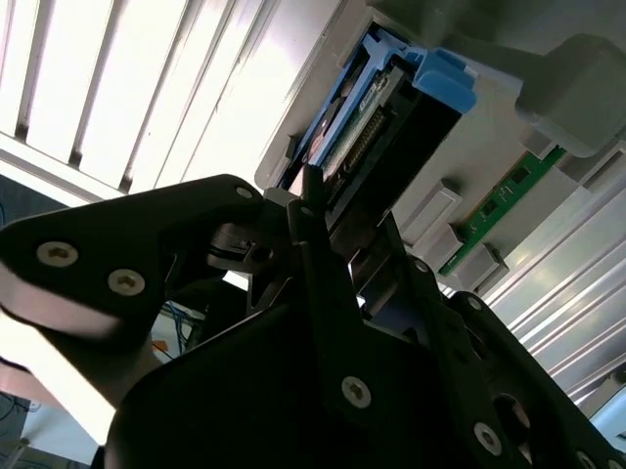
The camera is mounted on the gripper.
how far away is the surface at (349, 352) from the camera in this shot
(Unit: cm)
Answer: 7.4 centimetres.
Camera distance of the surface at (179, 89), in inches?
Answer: The surface at (179, 89) sits about 10.3 inches away.
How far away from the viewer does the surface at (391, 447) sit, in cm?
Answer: The depth is 6.5 centimetres.
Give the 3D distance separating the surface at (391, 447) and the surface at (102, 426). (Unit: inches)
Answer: approx 1.9 inches
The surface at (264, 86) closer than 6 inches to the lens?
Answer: Nope.
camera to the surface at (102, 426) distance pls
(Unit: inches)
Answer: Estimated at 2.4 inches.
